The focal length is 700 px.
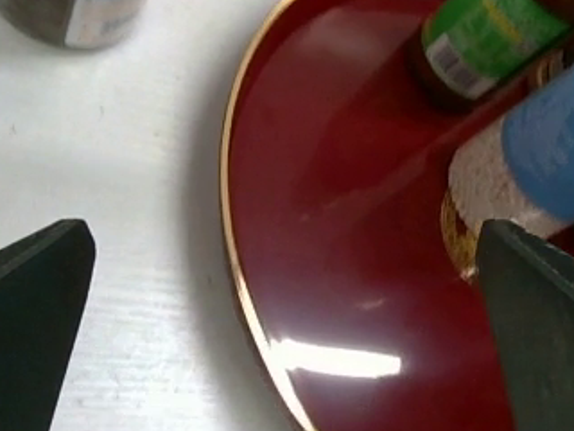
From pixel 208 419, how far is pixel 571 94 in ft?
0.596

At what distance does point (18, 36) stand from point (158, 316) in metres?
0.124

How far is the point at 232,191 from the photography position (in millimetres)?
285

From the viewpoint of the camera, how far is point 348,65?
33.8cm

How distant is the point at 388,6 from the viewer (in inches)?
14.31

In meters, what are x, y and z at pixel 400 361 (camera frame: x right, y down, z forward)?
(0.047, 0.059, 0.291)

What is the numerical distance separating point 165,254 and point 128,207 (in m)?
0.023

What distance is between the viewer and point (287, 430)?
26.4 centimetres

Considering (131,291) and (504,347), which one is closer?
(504,347)

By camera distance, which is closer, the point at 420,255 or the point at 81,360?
the point at 81,360

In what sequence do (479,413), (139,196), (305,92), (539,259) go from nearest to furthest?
(539,259) < (139,196) < (479,413) < (305,92)

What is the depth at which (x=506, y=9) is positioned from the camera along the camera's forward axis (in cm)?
29.3

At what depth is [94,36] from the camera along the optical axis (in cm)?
27.3

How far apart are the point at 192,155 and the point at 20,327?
0.575ft

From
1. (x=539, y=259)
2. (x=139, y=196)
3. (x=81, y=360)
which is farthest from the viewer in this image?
(x=139, y=196)

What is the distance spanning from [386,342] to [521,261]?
175 millimetres

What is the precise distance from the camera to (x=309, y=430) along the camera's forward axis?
243 millimetres

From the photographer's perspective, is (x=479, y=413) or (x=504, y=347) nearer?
(x=504, y=347)

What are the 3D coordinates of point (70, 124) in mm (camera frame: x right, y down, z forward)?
(-84, -35, 270)

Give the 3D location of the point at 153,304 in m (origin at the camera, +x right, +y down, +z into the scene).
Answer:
(-0.049, 0.032, 0.259)

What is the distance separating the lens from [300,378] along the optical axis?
0.270 m

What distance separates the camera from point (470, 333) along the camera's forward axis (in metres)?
0.310
